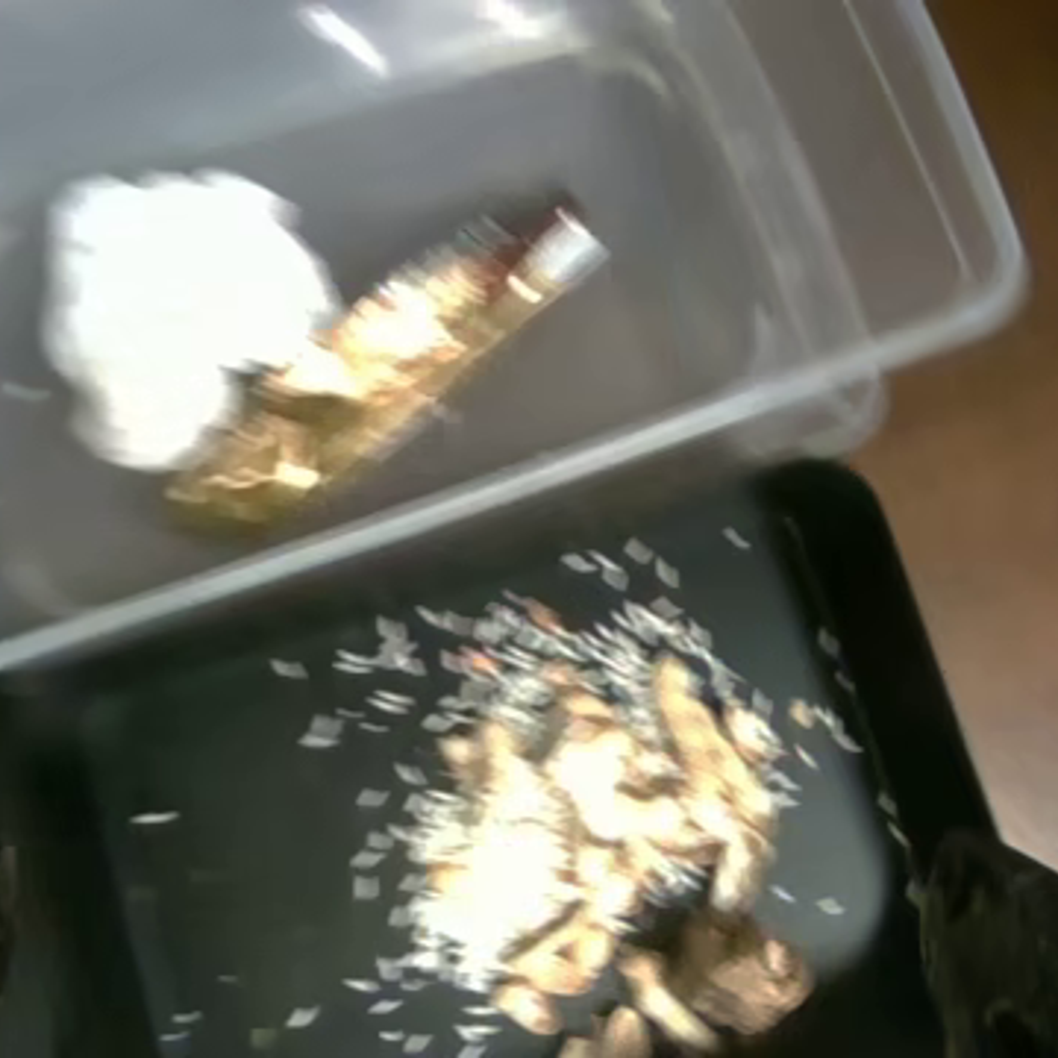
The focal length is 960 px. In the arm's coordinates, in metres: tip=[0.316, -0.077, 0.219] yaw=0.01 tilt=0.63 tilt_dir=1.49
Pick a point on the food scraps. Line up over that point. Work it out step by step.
Food scraps: pixel (606, 839)
Going straight down, the gripper lands at: (420, 771)
Offset right in the picture ≈ 0.059 m
Offset up in the picture ≈ -0.021 m
Picture right, in the arm's axes = (cos(yaw), sin(yaw)) = (cos(0.01), sin(0.01)) = (1.000, 0.010)
Picture up, in the arm's axes = (-sin(yaw), cos(yaw)) = (-0.010, 1.000)
Move = offset right × picture right + offset up × picture up = 0.059 × (1.000, 0.010) + (-0.021) × (-0.010, 1.000) = (0.059, -0.020) m
New position = tip + move = (0.316, -0.077) + (0.059, -0.020) = (0.375, -0.097) m
Distance to move = √(0.059² + (-0.020)²) = 0.062 m
Lined up before moving (within 0.02 m)? 0.062 ≥ 0.02, so no
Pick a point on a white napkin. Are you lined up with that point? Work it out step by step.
White napkin: pixel (183, 295)
Going straight down, the gripper lands at: (420, 771)
Offset right in the picture ≈ -0.075 m
Offset up in the picture ≈ 0.140 m
Picture right, in the arm's axes = (cos(yaw), sin(yaw)) = (cos(0.01), sin(0.01)) = (1.000, 0.010)
Picture up, in the arm's axes = (-sin(yaw), cos(yaw)) = (-0.010, 1.000)
Move = offset right × picture right + offset up × picture up = -0.075 × (1.000, 0.010) + 0.140 × (-0.010, 1.000) = (-0.076, 0.139) m
New position = tip + move = (0.316, -0.077) + (-0.076, 0.139) = (0.240, 0.062) m
Distance to move = √((-0.076)² + 0.139²) = 0.158 m
Lined up (within 0.02 m)? 0.158 ≥ 0.02, so no
